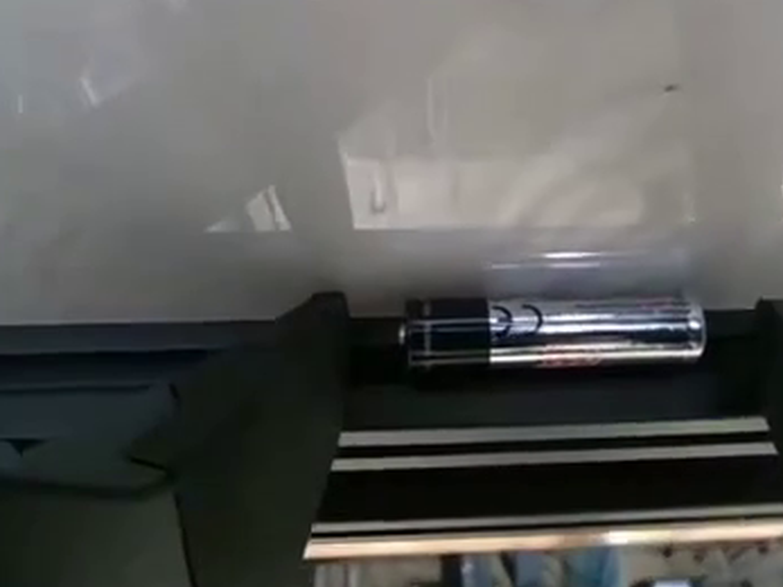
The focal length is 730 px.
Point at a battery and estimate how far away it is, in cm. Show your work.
Position in the image: (468, 333)
Edges: (405, 334), (705, 329)
Span in the image = √((705 − 405)² + (334 − 329)²) = 300 px
Physical span ≈ 4.2 cm
Depth = focal length × physical span / span in the image = 730 × 4.2 / 300 = 10.2 cm
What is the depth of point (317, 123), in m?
0.089
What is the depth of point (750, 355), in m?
0.104
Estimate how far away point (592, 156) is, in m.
0.094
